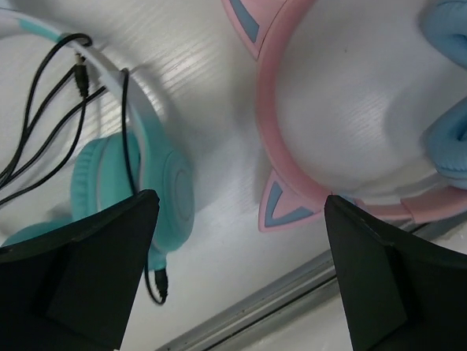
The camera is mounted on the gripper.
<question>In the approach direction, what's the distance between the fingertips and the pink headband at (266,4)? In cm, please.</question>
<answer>10.7 cm from the fingertips.</answer>
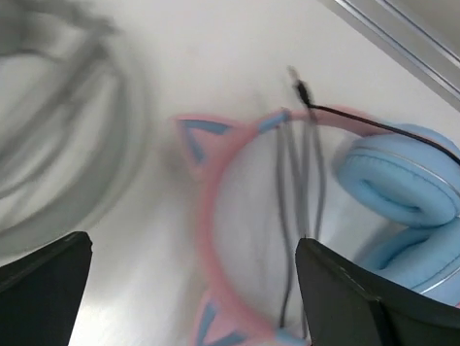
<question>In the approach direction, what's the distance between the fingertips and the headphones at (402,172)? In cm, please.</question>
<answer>9.1 cm from the fingertips.</answer>
